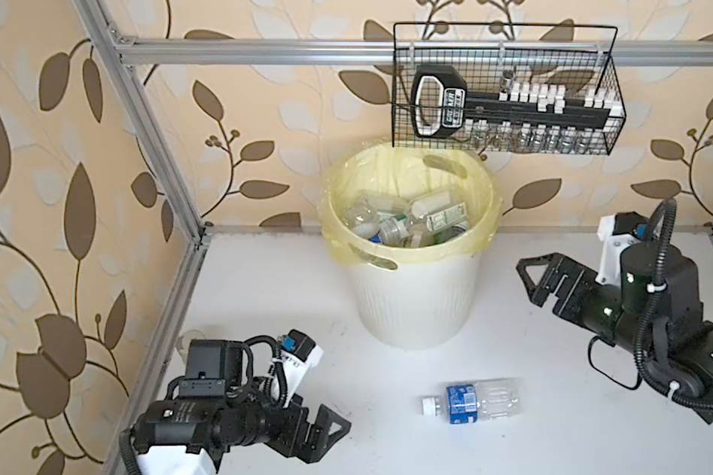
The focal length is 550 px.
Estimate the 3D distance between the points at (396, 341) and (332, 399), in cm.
16.0
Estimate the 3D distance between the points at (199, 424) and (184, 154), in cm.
75.3
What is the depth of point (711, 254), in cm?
118.6
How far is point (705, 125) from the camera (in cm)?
105.3
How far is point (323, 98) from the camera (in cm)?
101.4
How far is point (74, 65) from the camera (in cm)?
86.3
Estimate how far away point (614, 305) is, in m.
0.61
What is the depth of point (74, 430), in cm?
86.1
